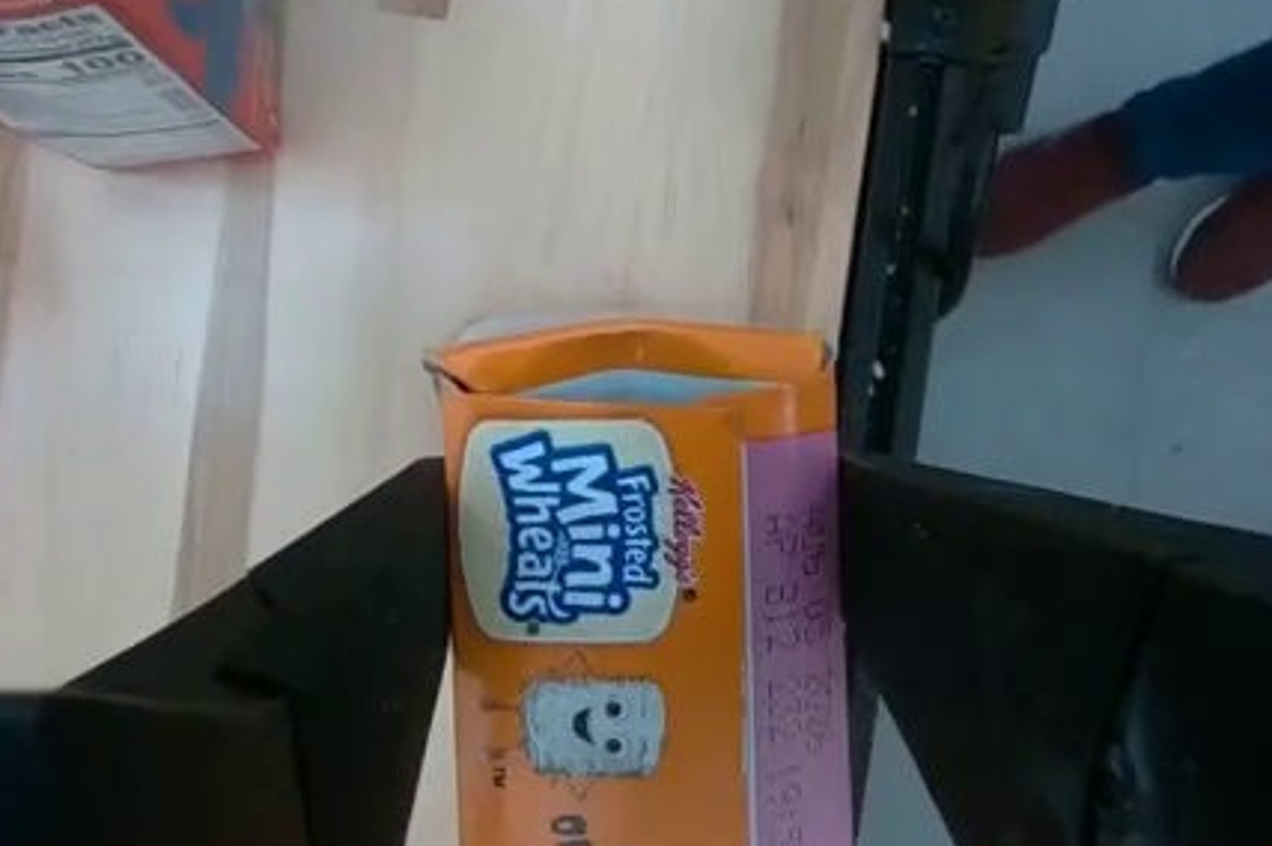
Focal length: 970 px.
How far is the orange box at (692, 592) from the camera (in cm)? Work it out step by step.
True span ≈ 3.9 cm
Opposite edges: (455, 602), (836, 586)
Span in the image = √((836 − 455)² + (602 − 586)²) = 381 px
Depth = focal length × true span ÷ span in the image = 970 × 3.9 ÷ 381 = 9.9 cm
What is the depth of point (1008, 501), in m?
0.082
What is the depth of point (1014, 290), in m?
1.064
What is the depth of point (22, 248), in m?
0.217
